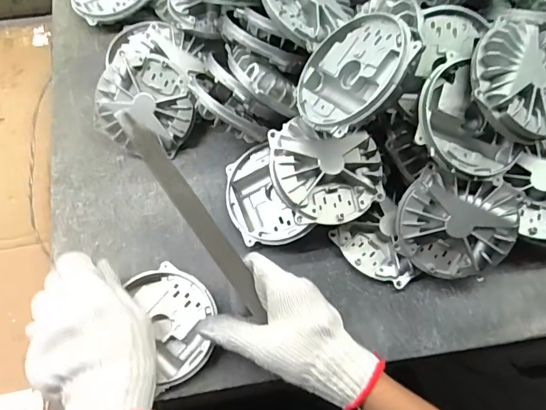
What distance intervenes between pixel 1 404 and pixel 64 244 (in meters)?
0.18

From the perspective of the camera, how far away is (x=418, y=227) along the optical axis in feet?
1.38

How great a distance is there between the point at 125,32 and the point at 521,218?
51.3 cm

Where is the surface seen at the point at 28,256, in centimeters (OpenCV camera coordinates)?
(-30.3, 6.5, 52.3)

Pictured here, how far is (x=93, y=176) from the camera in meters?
0.50

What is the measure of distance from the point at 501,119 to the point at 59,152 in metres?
0.47

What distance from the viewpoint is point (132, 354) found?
34.8cm

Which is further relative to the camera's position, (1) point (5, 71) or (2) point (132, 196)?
(1) point (5, 71)

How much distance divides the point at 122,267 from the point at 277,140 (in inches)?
8.36

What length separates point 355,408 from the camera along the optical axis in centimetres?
35.1

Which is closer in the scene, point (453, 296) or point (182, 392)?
point (182, 392)

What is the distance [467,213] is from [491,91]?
0.11m

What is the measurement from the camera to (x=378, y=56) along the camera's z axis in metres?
0.37

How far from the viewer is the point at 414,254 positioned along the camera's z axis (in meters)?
0.43

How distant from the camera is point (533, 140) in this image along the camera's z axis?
39.2 cm

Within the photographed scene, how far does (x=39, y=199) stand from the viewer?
0.53 meters

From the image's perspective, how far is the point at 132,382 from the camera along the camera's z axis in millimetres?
340

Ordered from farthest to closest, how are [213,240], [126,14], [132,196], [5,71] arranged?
[5,71]
[126,14]
[132,196]
[213,240]

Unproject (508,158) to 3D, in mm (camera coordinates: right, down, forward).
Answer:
(215, -41, 404)

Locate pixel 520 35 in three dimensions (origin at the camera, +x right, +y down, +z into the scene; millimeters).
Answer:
(216, -147, 393)

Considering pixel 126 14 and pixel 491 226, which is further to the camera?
pixel 126 14

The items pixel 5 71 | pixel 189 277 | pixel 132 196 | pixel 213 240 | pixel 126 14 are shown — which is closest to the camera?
pixel 213 240

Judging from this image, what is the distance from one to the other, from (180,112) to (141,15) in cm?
18.8
